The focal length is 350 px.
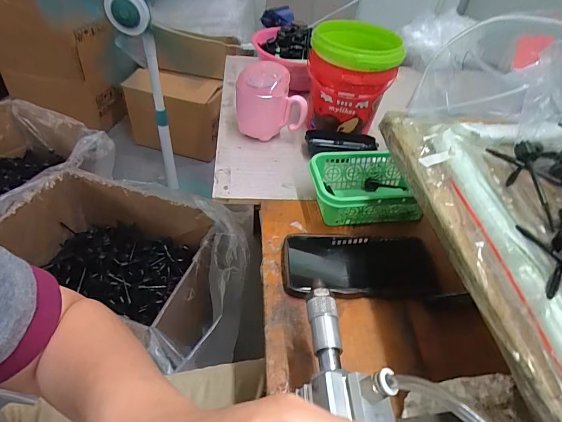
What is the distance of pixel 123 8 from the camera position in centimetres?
89.5

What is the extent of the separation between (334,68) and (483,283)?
1.214ft

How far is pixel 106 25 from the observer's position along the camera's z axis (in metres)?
1.468

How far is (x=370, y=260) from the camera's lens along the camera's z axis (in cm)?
40.1

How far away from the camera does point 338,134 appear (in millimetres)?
555

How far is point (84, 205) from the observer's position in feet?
2.926

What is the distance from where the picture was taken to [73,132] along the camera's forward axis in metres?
1.068

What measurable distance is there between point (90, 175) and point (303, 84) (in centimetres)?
58.2

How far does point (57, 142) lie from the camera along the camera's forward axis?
3.721 feet

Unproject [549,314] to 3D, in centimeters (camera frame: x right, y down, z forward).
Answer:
(14.5, 5.6, 18.9)

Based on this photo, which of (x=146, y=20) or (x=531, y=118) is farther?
(x=146, y=20)

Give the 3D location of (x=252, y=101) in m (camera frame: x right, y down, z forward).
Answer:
(-0.043, -0.167, 0.531)

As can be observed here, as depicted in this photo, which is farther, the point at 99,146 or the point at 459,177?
the point at 99,146

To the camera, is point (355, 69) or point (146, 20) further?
point (146, 20)

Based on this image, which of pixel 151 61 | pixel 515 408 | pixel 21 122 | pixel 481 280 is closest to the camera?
pixel 481 280

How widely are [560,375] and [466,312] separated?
184 mm

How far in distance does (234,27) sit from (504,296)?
154.6 cm

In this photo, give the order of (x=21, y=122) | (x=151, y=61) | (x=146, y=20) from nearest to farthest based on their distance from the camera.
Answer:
(x=146, y=20) < (x=151, y=61) < (x=21, y=122)

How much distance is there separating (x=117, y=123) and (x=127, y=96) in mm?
163

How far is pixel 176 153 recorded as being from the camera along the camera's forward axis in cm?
171.7

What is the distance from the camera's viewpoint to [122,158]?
5.431 feet

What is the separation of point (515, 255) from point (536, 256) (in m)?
0.011

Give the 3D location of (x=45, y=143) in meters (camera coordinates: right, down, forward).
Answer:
(-0.787, -0.225, 1.163)
